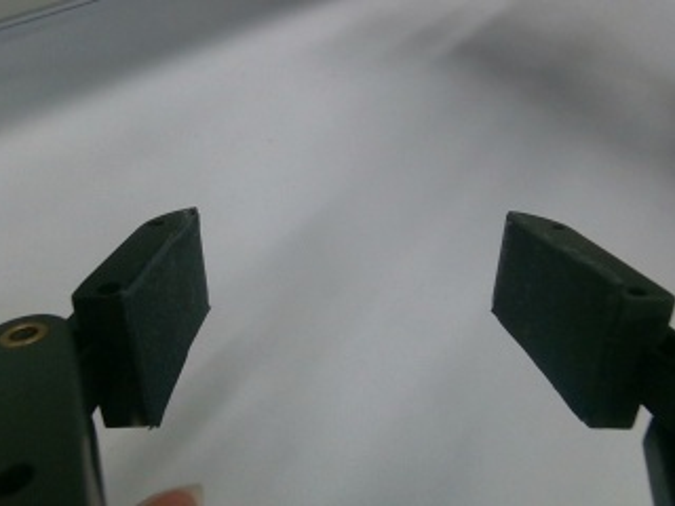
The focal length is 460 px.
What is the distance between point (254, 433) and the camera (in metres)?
0.137

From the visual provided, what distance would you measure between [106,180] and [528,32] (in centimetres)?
26.7

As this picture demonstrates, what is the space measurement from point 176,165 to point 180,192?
0.041 ft

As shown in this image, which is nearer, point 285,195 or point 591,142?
point 285,195

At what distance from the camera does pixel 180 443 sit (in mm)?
130

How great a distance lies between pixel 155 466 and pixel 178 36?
0.177m

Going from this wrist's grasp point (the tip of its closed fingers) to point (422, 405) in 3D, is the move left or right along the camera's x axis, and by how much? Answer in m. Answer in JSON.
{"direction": "right", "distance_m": 0.028}

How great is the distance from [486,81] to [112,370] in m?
0.247

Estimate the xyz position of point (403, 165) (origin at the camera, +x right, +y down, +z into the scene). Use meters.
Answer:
(0.030, -0.039, 0.207)

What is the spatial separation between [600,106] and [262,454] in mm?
274

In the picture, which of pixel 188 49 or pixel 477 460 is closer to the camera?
pixel 477 460

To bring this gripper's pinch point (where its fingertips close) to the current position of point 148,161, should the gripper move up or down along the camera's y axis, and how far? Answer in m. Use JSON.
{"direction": "up", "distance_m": 0.030}

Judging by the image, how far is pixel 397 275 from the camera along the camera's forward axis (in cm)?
17.9

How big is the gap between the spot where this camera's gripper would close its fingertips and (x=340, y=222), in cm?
7.5

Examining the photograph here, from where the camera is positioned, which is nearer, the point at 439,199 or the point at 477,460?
the point at 477,460

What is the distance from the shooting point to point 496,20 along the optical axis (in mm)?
287

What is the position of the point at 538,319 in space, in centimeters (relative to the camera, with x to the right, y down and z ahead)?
(4.2, 1.4, 9.6)

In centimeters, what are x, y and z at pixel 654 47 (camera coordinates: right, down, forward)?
(22.9, -14.9, 33.7)

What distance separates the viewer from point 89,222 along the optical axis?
0.152m

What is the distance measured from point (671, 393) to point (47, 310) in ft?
0.502

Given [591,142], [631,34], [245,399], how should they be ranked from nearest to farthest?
1. [245,399]
2. [591,142]
3. [631,34]

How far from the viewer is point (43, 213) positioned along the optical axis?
14.8 cm

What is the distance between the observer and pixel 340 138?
0.204 m

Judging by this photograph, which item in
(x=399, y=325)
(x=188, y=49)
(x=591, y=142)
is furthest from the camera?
(x=591, y=142)

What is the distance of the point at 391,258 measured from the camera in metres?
0.181

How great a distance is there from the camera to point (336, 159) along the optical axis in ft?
0.647

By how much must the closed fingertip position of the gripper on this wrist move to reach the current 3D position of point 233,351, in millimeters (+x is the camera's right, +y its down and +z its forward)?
(-34, 36, 39)
